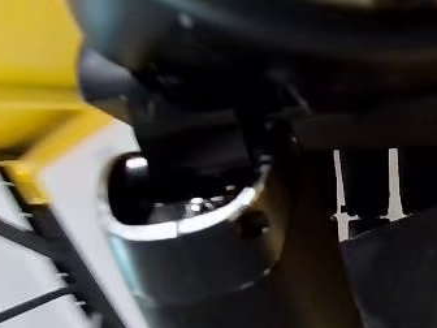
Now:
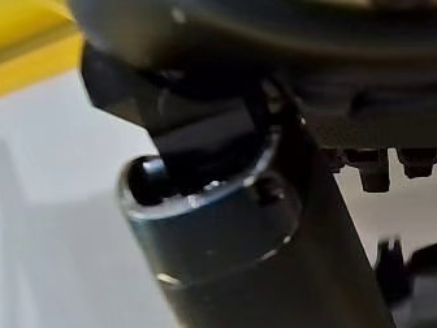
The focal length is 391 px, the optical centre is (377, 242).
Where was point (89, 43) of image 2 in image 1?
on the gripper
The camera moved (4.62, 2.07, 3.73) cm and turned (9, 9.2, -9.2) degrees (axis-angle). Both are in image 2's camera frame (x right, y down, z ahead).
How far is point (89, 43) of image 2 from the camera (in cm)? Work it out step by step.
Same point in image 1: it moves with the camera, so can't triangulate
Depth ≈ 5.6 cm
